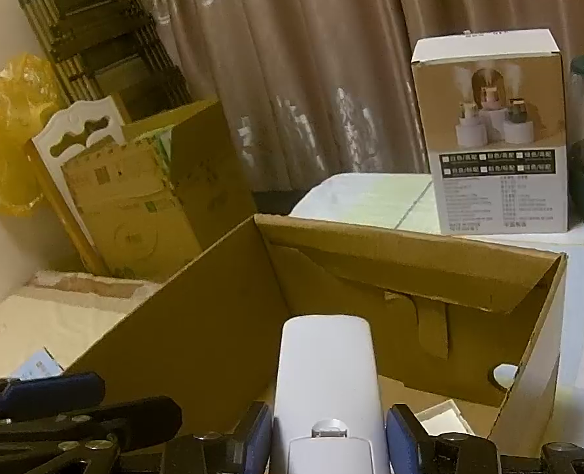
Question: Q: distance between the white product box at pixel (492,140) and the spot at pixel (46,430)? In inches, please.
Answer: 16.0

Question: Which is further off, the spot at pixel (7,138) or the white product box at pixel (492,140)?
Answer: spot at pixel (7,138)

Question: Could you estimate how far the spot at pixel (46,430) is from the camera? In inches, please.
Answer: 5.2

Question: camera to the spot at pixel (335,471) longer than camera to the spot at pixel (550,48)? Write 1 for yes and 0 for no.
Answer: 0

